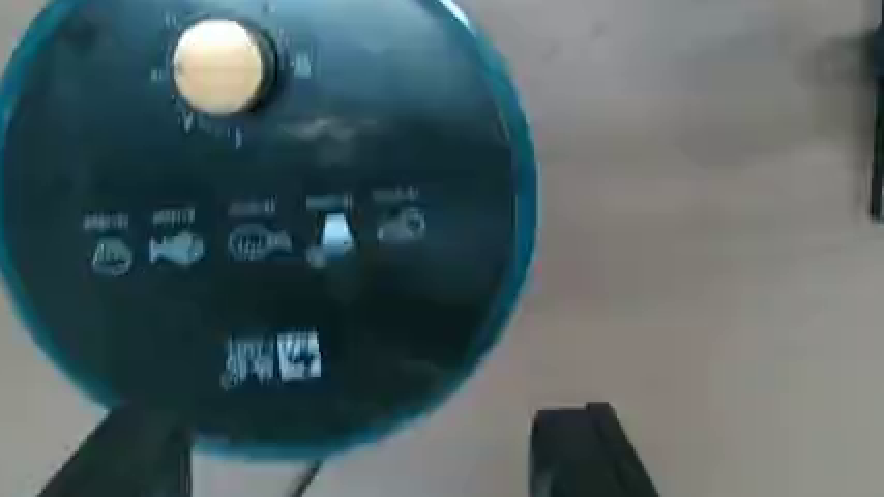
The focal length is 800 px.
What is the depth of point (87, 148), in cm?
29.6
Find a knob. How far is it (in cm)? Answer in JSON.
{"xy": [222, 65], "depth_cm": 27.0}
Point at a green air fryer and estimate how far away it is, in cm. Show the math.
Pixel: (257, 187)
Edges: (37, 15), (478, 359)
Span in the image = √((478 − 37)² + (359 − 15)²) = 559 px
Physical span ≈ 20.8 cm
Distance from the camera = focal length × physical span ÷ span in the image = 800 × 20.8 ÷ 559 = 29.8 cm
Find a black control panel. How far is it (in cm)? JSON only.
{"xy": [266, 226], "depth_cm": 30.0}
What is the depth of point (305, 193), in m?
0.297
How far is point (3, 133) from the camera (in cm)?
29.8
